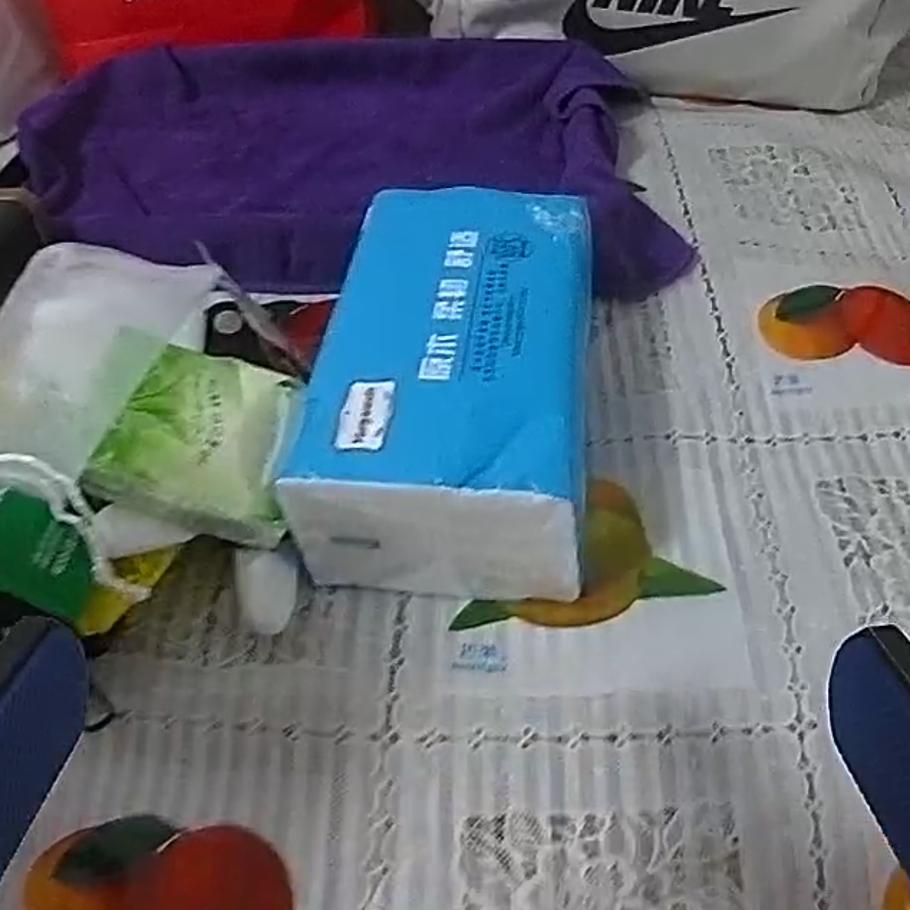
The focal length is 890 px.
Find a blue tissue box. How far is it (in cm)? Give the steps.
Location: (437, 451)
Endpoints: (307, 388), (583, 396)
Apparent size = √((583 - 307)² + (396 - 388)²) = 276 px
Real size ≈ 8.7 cm
Depth = focal length × real size / apparent size = 890 × 8.7 / 276 = 28.1 cm
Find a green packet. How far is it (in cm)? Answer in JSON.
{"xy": [197, 438], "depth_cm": 26.8}
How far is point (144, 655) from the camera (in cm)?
27.1
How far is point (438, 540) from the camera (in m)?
0.266
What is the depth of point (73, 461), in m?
0.248
